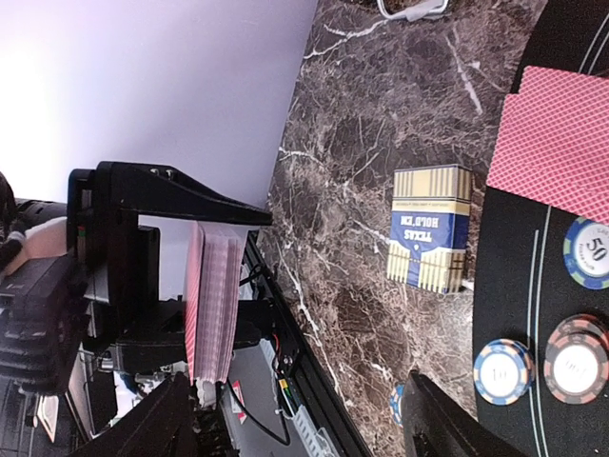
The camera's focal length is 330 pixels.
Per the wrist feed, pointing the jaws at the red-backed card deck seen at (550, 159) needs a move up.
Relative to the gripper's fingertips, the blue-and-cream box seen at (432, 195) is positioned 10cm right, 1cm up and 15cm forward.
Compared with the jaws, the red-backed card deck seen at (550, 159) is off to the right.
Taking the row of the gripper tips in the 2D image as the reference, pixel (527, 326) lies above it.
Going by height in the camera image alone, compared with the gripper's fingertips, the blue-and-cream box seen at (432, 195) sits higher.
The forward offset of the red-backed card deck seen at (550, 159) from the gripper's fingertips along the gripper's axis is 8cm.
